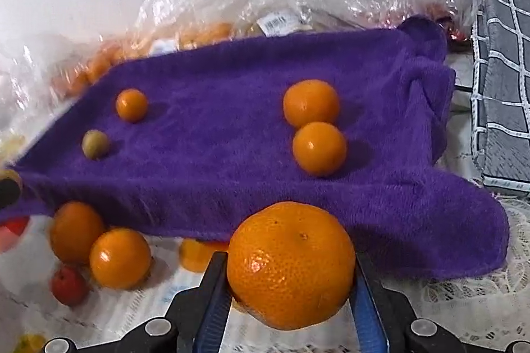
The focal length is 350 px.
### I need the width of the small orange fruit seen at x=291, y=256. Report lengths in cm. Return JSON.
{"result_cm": 4.0}

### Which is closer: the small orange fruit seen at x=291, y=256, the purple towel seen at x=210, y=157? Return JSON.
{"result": "small orange fruit"}

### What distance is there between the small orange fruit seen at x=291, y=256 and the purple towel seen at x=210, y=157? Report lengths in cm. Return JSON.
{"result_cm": 15.7}

